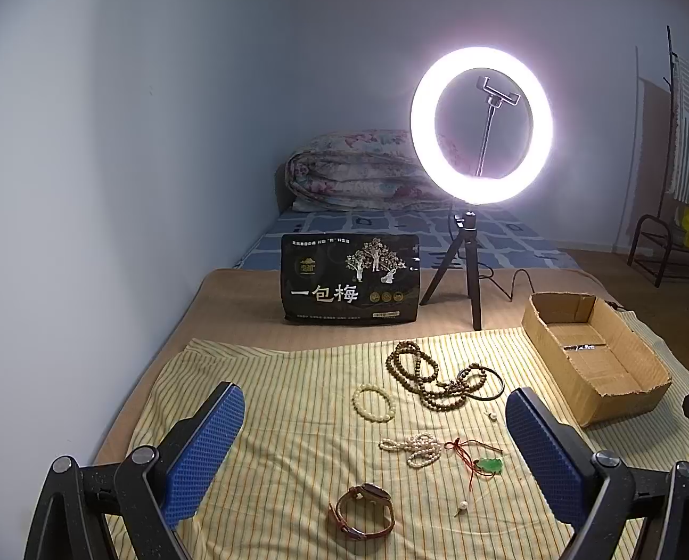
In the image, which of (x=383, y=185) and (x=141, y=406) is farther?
(x=383, y=185)

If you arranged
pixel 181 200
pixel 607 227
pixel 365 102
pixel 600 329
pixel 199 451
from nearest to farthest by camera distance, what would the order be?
pixel 199 451, pixel 600 329, pixel 181 200, pixel 365 102, pixel 607 227

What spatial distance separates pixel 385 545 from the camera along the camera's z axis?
22.5 cm

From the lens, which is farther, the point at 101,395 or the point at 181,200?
the point at 181,200

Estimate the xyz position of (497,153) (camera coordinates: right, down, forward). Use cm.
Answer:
(82.8, -70.9, 157.4)

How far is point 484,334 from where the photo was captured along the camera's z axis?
508 millimetres

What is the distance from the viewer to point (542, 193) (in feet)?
5.452

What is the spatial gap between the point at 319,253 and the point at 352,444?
1.022ft

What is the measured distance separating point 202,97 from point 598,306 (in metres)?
0.924

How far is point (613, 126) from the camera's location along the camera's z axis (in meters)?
1.382

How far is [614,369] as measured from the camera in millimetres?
380

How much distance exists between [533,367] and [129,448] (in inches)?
22.60

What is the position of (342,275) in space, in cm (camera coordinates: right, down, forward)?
(-0.4, -0.7, 54.1)

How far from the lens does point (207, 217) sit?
2.311 feet

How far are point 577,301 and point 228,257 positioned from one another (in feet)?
2.686

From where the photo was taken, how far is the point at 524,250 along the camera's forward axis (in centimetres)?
90.7

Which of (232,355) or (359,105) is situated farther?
(359,105)

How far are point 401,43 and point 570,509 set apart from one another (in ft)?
5.873

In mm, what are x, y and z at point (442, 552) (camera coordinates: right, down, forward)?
(83, 246, 210)

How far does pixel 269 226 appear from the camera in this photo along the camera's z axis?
3.916 ft

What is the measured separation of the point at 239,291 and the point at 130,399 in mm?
332

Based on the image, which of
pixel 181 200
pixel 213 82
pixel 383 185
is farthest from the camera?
pixel 383 185

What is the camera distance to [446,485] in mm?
278
